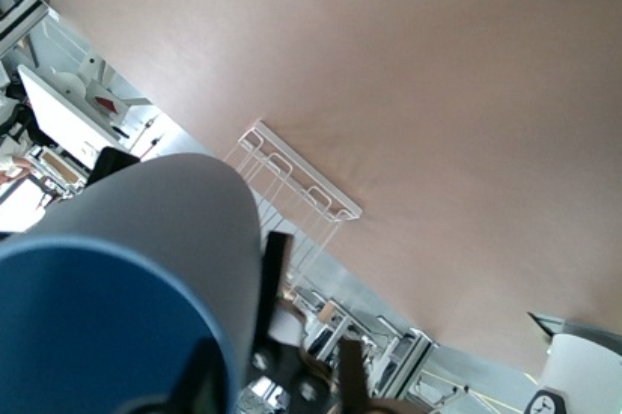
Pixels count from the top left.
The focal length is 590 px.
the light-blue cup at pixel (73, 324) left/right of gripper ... left
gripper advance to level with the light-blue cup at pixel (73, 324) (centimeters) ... 3.0
